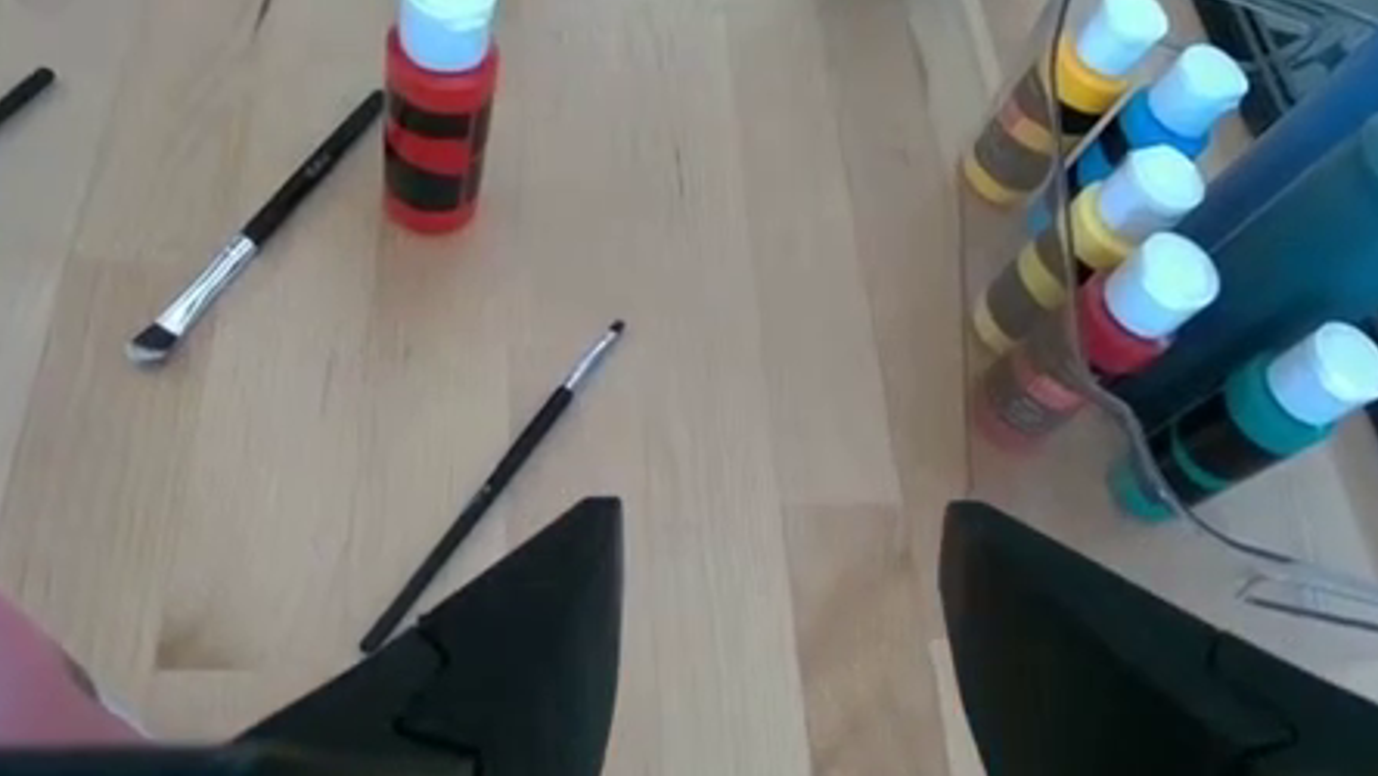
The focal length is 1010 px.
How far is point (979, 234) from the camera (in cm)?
43.5
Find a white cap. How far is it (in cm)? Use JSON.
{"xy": [445, 10], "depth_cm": 28.3}
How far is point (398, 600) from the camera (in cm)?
29.6
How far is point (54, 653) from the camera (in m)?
0.16
